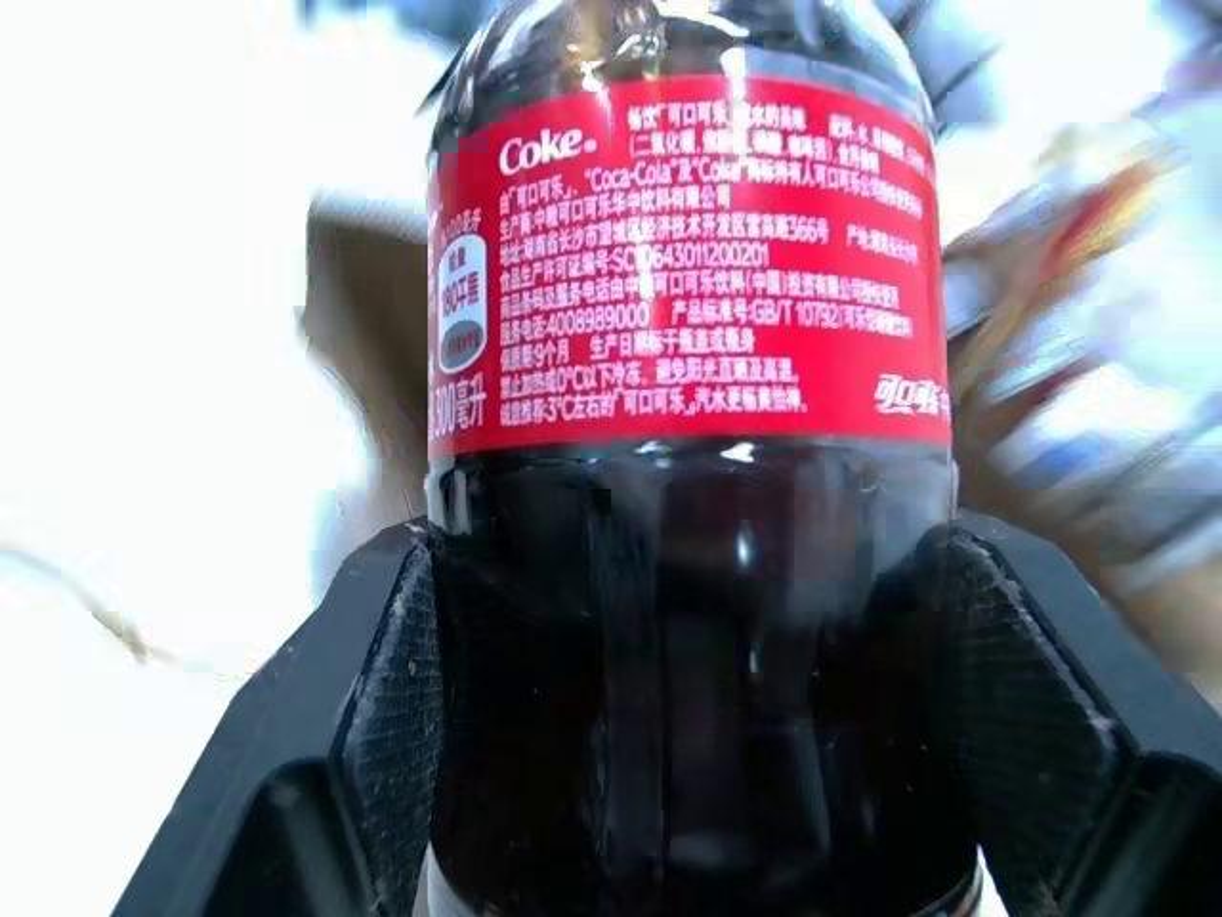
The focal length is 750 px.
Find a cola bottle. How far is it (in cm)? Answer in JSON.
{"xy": [690, 415], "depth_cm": 7.0}
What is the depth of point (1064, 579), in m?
0.07
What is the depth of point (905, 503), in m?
0.07
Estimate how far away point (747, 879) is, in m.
0.07
